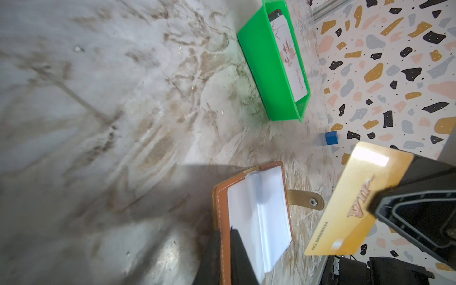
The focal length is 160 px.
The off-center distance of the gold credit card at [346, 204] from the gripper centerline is 3.3 inches to the right.
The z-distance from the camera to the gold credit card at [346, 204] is 4.4 inches.
